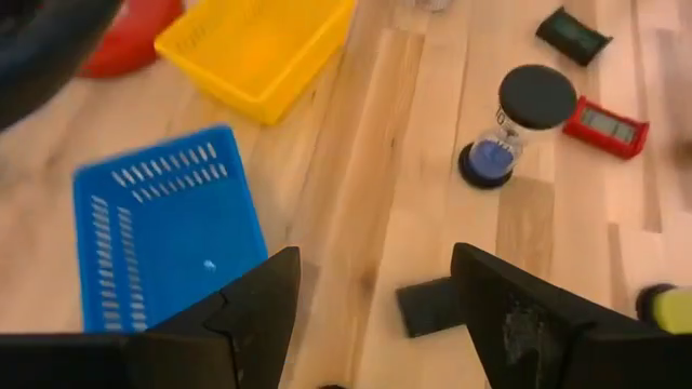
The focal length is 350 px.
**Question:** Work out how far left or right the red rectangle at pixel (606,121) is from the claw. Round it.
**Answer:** 22cm right

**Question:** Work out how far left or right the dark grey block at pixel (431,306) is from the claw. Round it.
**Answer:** 5cm right

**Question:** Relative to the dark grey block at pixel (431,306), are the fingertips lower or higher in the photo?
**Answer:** higher

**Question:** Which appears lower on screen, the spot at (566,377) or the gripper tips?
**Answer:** the spot at (566,377)

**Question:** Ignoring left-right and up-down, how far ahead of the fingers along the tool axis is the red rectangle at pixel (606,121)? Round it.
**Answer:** 22cm

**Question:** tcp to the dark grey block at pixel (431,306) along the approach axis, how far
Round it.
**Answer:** 11cm

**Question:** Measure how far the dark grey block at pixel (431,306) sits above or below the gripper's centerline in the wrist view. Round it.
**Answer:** 10cm down

